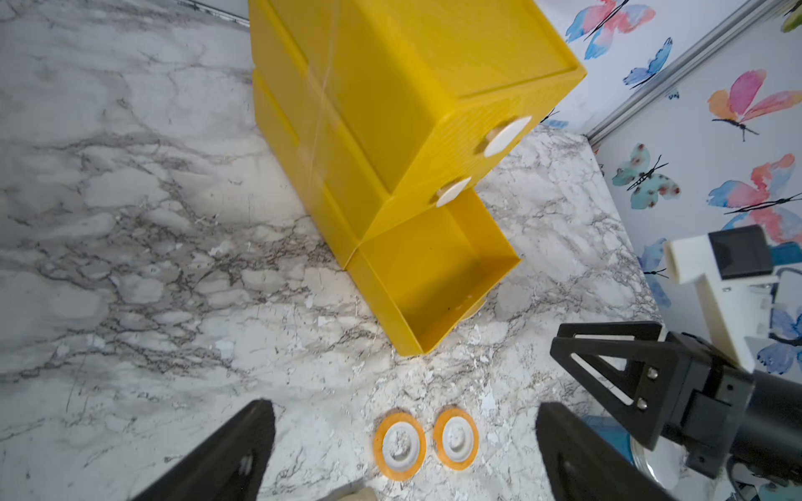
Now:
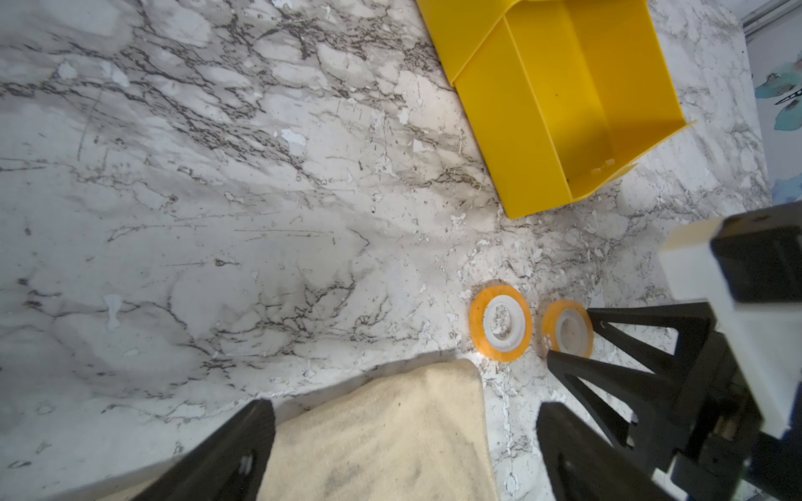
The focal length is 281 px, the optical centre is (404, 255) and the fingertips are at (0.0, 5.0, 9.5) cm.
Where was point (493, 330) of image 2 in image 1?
[394, 453]
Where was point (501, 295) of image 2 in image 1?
[397, 422]
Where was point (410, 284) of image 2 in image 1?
[321, 433]
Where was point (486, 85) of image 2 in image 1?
[361, 277]
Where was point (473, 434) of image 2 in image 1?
out of view
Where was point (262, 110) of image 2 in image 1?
[200, 332]
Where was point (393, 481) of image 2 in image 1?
out of view
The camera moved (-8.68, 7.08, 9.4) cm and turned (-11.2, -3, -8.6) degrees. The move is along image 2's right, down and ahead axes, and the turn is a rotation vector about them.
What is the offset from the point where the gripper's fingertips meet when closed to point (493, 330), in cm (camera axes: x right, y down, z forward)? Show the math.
Match in image 1: (394, 453)
Lens distortion: small
With the camera's turn undone = (394, 453) rotated by (11.2, 3, 8.6) degrees = (386, 378)
Parallax in x = 386 - 493 = -107 px
Pixels from centre = 386 - 404 = -18 px
Depth = (focal length * move right - pixels from centre * move ahead) / parallax = (281 * (-8.68) - (-18) * 9.4) / (-107) = (-2439.08 - (-169.2)) / (-107) = -2269.88 / (-107) = 21.2 cm
Right of the camera ~ 6.7 cm
Down from the camera ~ 5.3 cm
Offset = (right, down, depth) - fingertips = (6.7, 5.3, 21.2) - (0.0, 5.0, 9.5) = (6.7, 0.3, 11.7) cm
If I closed now, would that point be between the fingertips? no
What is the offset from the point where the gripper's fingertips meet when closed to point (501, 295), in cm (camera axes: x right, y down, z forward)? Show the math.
Match in image 1: (397, 422)
Lens distortion: small
With the camera's turn undone = (397, 422) rotated by (11.2, 3, 8.6) degrees = (393, 353)
Parallax in x = 393 - 501 = -108 px
Pixels from centre = 393 - 404 = -11 px
Depth = (focal length * move right - pixels from centre * move ahead) / parallax = (281 * (-8.68) - (-11) * 9.4) / (-108) = (-2439.08 - (-103.4)) / (-108) = -2335.68 / (-108) = 21.6 cm
Right of the camera ~ 7.5 cm
Down from the camera ~ 2.9 cm
Offset = (right, down, depth) - fingertips = (7.5, 2.9, 21.6) - (0.0, 5.0, 9.5) = (7.5, -2.1, 12.1) cm
If I closed now, would that point be between the fingertips? no
